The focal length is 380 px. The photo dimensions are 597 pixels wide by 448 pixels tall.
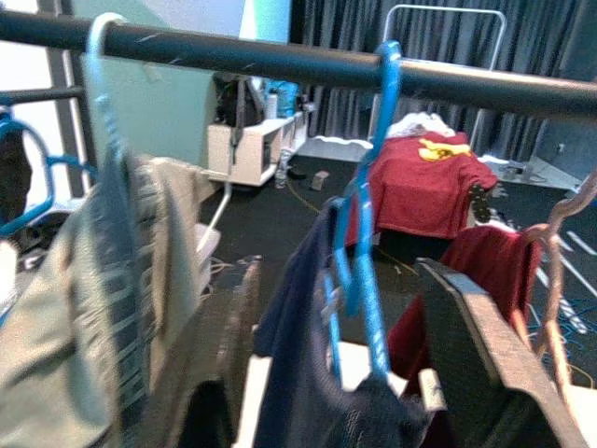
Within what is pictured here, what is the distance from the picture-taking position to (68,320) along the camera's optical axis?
17.8cm

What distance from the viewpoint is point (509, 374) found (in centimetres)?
6.8

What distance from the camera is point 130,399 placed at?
20.1 cm

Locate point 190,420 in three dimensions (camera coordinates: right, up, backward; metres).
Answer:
(-0.019, -0.036, -0.066)

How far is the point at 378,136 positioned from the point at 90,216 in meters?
0.158

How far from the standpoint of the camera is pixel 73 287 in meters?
0.186

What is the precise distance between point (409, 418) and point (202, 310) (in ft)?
0.193

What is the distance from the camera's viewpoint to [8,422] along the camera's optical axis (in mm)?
156

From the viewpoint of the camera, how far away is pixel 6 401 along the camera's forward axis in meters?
0.156

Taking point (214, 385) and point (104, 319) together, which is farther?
point (104, 319)

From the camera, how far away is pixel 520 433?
0.068 m

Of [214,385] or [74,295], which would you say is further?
[74,295]

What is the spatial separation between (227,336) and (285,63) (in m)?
0.162

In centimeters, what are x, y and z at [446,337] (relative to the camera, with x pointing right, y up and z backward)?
(3.4, -2.7, -8.8)

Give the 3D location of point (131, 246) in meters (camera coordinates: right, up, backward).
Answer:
(-0.092, -0.015, -0.205)

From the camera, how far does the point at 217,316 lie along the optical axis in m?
0.081

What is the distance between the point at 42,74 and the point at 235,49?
46.95 inches

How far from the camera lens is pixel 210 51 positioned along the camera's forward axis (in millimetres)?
203

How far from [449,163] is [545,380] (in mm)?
1534

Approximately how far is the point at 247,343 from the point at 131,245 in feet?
0.480

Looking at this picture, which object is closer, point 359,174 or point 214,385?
point 214,385
